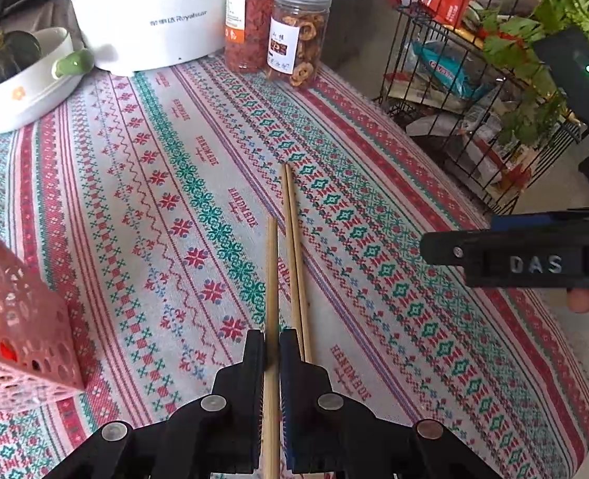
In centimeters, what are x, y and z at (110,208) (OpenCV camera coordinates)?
(-14.7, -2.6, 22.6)

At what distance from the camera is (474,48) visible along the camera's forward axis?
1.028 feet

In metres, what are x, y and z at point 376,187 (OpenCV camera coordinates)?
(0.071, -0.046, 0.273)

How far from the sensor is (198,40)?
1.030 ft

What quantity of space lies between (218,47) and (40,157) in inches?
9.71

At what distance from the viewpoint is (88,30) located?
0.262m

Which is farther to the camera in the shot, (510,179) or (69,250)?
(510,179)

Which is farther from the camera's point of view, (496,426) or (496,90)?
(496,90)

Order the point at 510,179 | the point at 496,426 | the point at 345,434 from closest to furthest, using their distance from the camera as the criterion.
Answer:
the point at 345,434 → the point at 496,426 → the point at 510,179

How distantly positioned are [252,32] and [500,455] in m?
0.453

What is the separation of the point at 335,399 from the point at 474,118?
0.449m

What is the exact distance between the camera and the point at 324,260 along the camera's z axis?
0.747ft

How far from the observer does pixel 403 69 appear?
1.540 feet

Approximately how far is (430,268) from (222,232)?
0.161 meters

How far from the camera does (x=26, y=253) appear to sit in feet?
0.627

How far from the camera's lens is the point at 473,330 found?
0.207 m

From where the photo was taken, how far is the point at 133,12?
245mm

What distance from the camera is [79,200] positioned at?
22.5cm

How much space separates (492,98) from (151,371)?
49.3 cm

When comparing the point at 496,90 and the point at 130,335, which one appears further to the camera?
the point at 496,90

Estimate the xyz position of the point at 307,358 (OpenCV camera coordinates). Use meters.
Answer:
(0.009, 0.072, 0.185)

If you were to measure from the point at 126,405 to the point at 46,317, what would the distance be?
2.82 inches

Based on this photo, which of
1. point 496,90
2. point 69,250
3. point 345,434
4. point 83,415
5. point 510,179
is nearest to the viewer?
point 345,434
